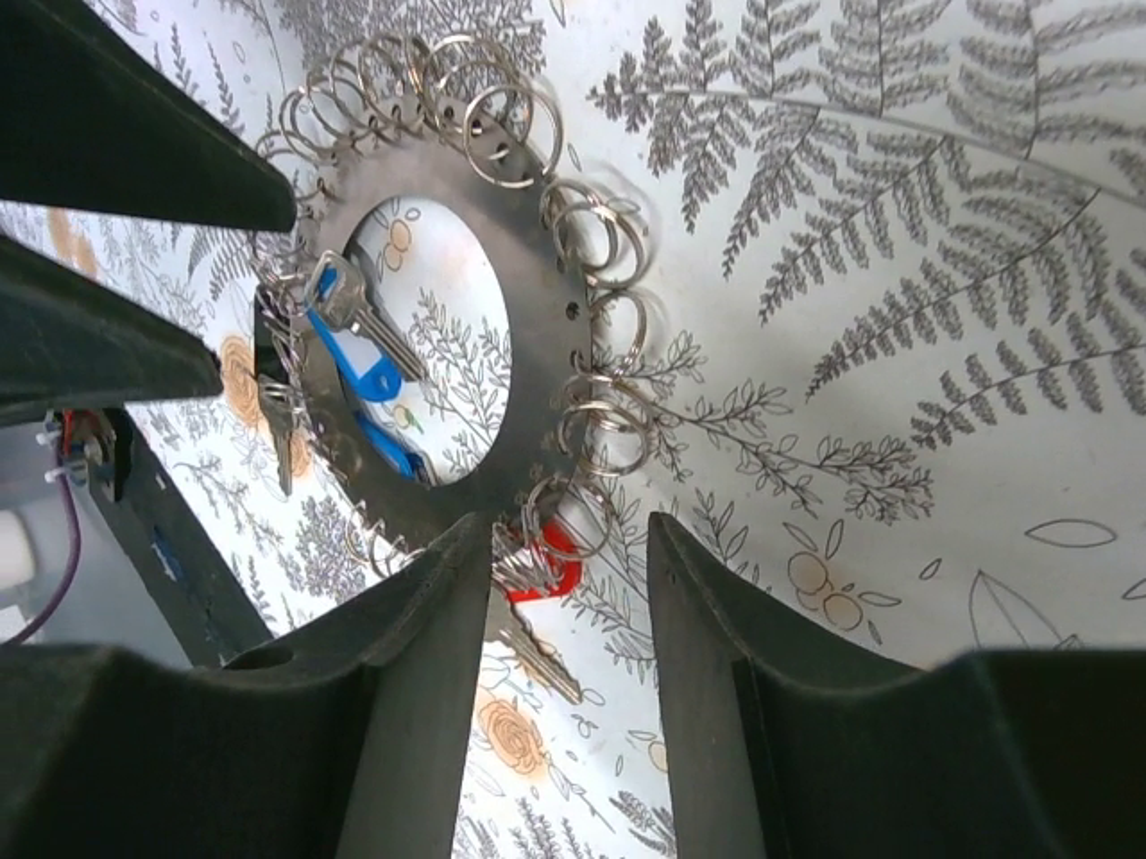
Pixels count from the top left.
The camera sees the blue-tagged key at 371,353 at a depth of 0.231 m.
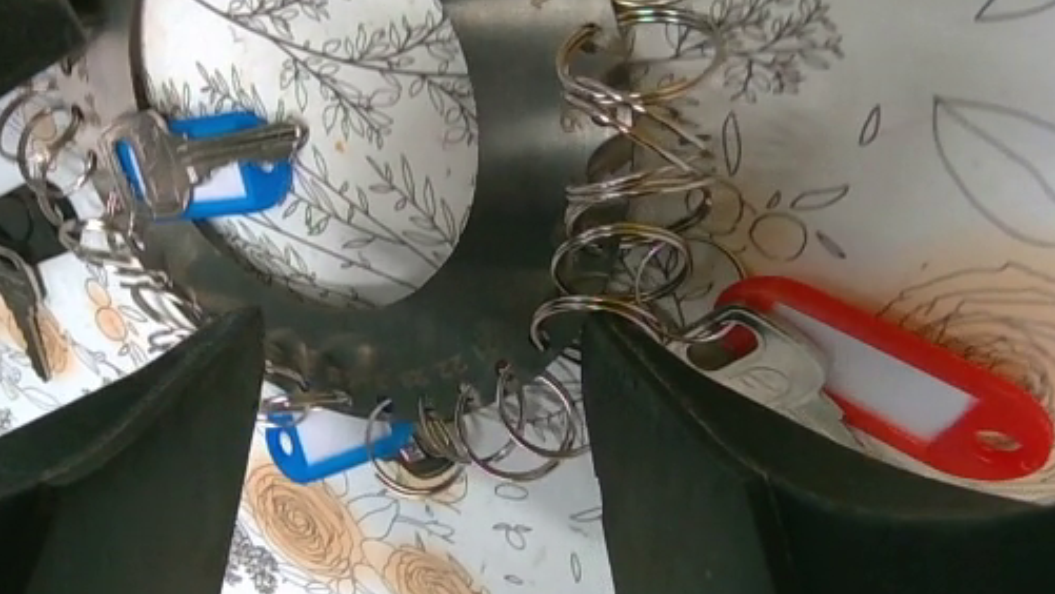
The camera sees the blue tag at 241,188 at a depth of 0.177 m.
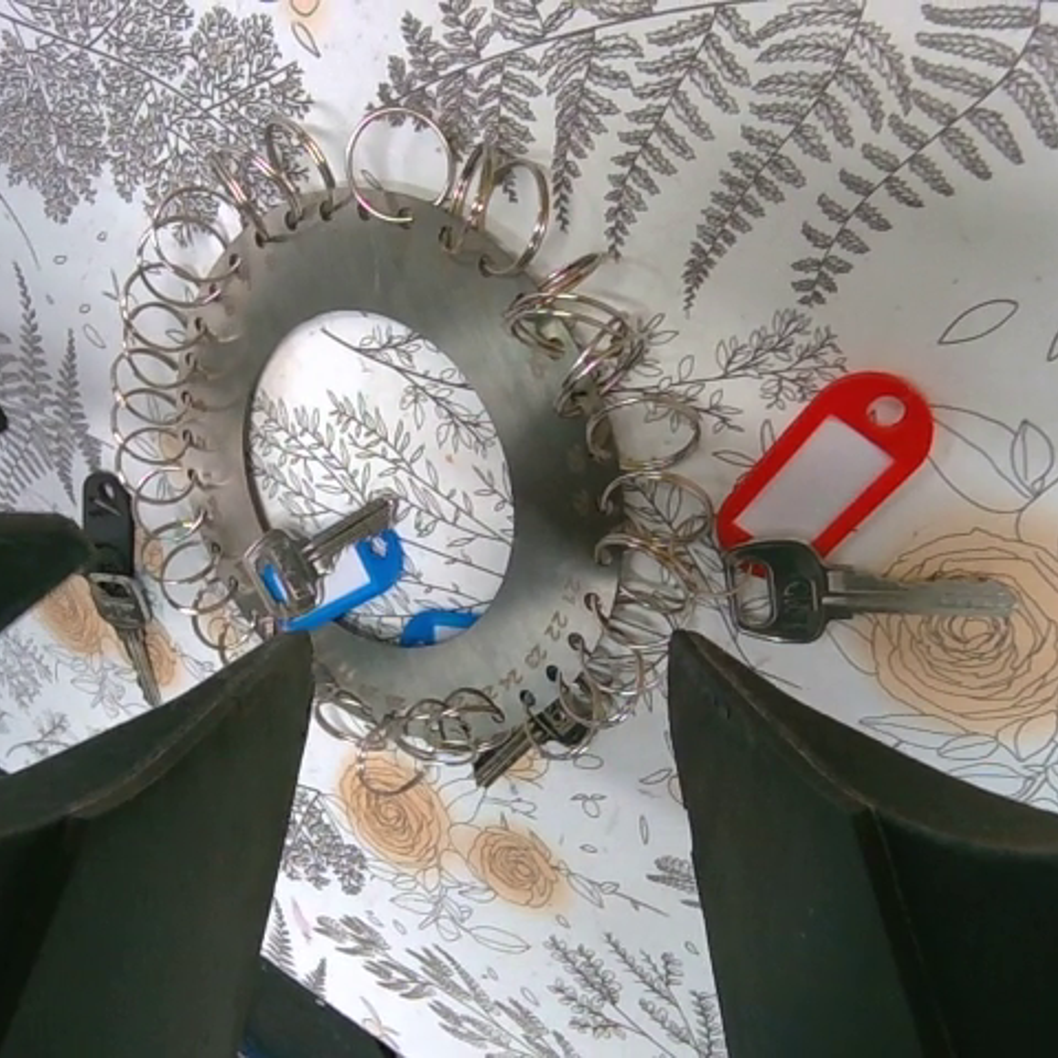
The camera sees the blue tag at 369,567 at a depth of 0.230 m.
